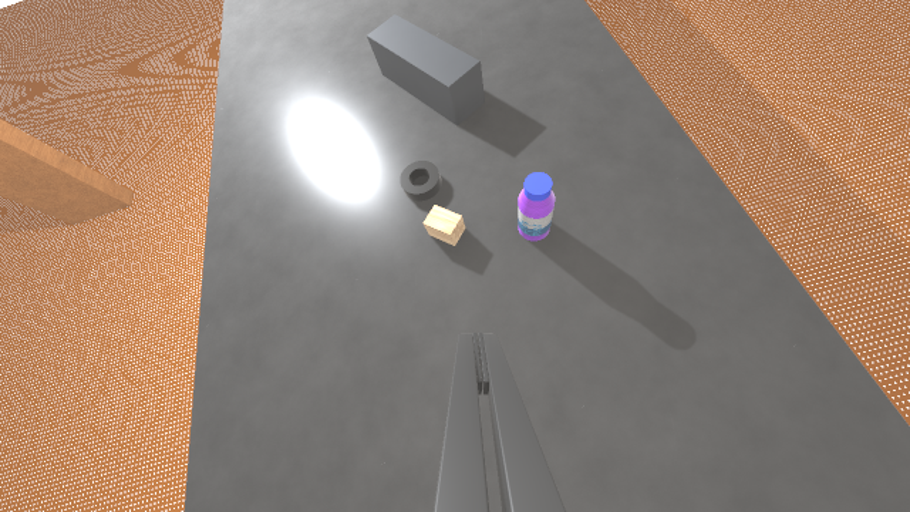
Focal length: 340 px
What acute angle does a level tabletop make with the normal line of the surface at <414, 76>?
1 degree
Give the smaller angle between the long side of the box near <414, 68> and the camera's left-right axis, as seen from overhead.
47 degrees
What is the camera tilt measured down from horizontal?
65 degrees
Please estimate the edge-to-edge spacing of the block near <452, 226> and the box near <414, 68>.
17.2 cm
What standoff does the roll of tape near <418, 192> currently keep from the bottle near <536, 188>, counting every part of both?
13.2 cm
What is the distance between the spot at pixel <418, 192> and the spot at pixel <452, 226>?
8.9 cm
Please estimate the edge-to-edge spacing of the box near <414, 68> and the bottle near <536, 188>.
20.3 cm
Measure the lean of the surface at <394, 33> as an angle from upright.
90 degrees
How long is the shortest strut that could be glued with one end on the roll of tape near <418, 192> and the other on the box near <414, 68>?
9.2 cm
